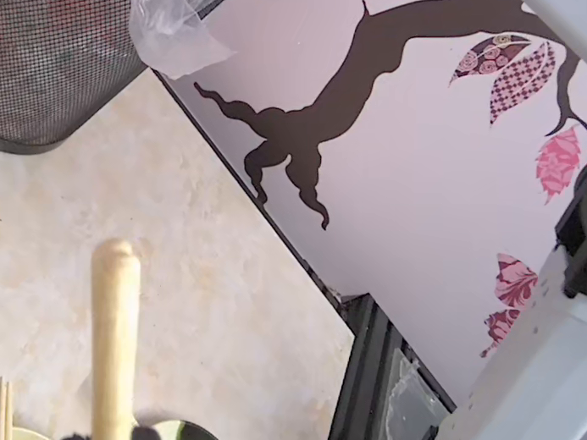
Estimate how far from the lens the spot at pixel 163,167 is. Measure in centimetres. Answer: 63.2 centimetres.
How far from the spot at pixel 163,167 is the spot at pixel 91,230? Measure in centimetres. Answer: 15.0 centimetres.
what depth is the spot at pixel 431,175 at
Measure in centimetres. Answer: 77.9 centimetres.
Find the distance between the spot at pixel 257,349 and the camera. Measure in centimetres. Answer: 63.0 centimetres.
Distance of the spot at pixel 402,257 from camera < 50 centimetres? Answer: No.
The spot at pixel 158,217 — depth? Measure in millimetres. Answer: 589 millimetres.
